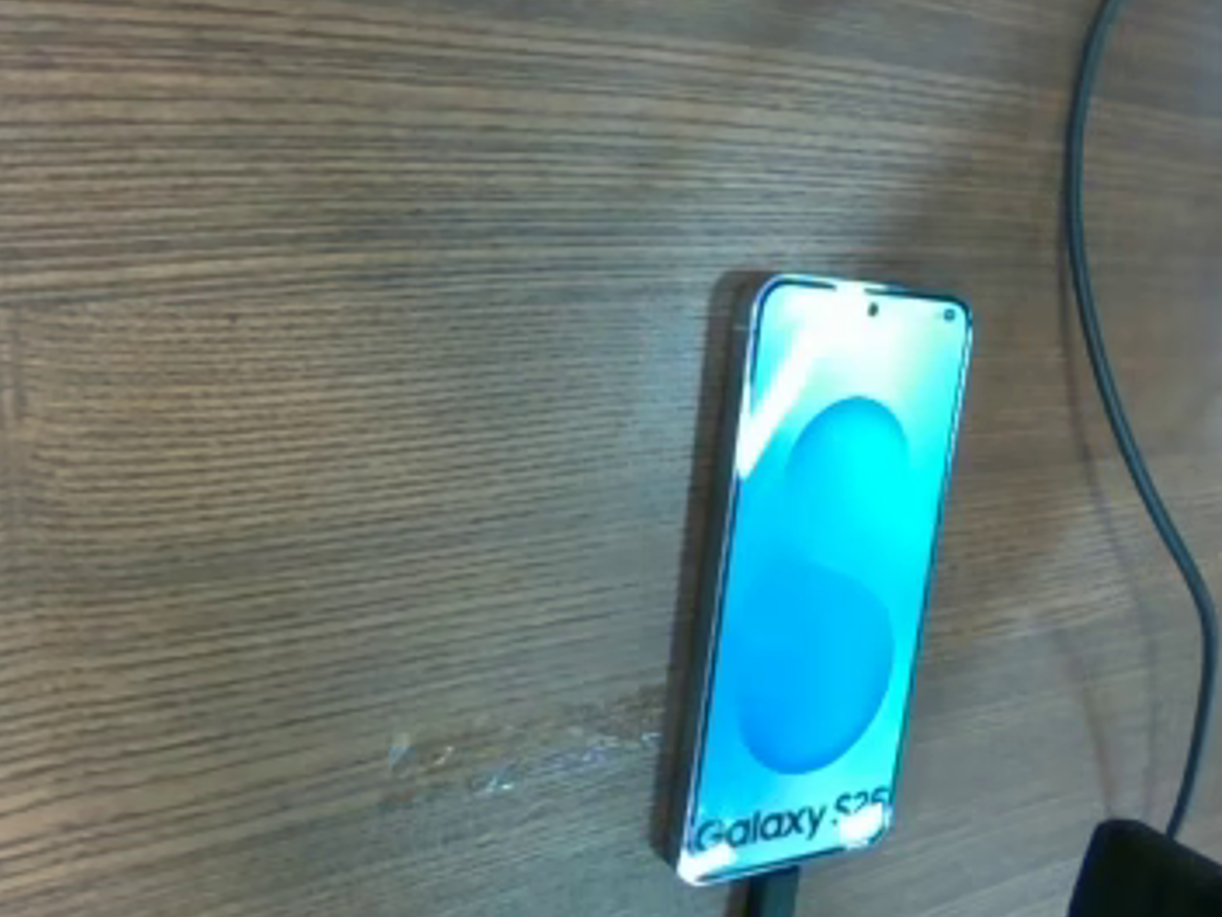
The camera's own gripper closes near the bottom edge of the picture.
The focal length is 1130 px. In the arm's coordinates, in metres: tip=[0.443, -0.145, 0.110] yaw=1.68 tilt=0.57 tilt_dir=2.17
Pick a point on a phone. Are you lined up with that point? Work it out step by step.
Phone: pixel (841, 428)
Going straight down, the gripper lands at: (187, 550)
Offset right in the picture ≈ 0.149 m
Offset up in the picture ≈ 0.013 m
Picture right, in the arm's axes = (cos(yaw), sin(yaw)) = (cos(1.68), sin(1.68)) = (-0.109, 0.994)
Picture up, in the arm's axes = (-sin(yaw), cos(yaw)) = (-0.994, -0.109)
Move = offset right × picture right + offset up × picture up = 0.149 × (-0.109, 0.994) + 0.013 × (-0.994, -0.109) = (-0.029, 0.147) m
Target = tip + move = (0.443, -0.145) + (-0.029, 0.147) = (0.414, 0.002) m
Distance to move = √((-0.029)² + 0.147²) = 0.150 m
Lined up (within 0.02 m)? 0.150 ≥ 0.02, so no
